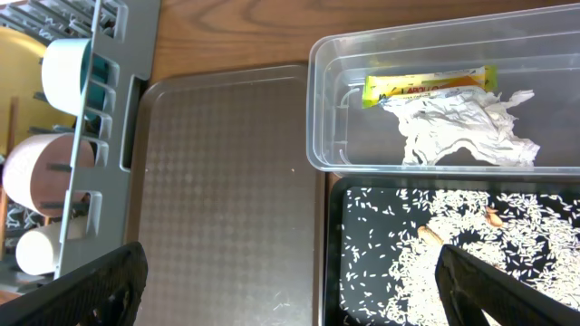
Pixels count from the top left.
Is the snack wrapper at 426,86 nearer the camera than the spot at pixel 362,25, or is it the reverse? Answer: the snack wrapper at 426,86
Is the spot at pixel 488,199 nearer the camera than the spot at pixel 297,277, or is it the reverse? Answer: the spot at pixel 488,199
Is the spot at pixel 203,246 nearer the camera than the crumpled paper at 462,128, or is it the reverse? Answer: the crumpled paper at 462,128
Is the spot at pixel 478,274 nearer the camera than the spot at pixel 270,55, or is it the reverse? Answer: the spot at pixel 478,274
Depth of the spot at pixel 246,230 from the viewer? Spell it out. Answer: three hundred eighty-eight millimetres
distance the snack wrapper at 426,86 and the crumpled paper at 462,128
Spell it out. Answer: fifty-eight millimetres
